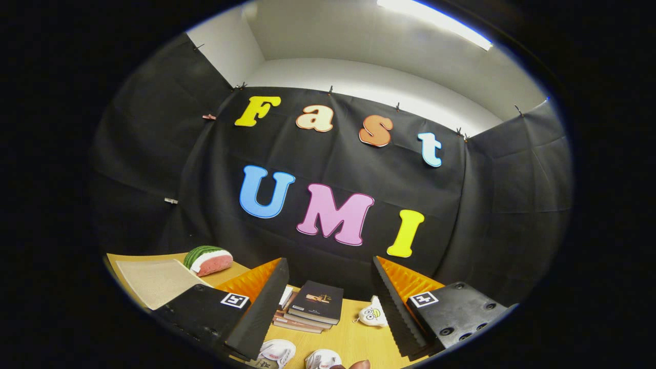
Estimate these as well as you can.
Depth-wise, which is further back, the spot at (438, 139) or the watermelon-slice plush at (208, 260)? The spot at (438, 139).
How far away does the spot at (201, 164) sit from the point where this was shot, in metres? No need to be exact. 0.87 m.
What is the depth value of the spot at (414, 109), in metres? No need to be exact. 1.04 m.
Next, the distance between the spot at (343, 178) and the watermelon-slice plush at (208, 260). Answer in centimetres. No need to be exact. 79 cm.
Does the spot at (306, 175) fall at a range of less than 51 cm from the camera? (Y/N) N.
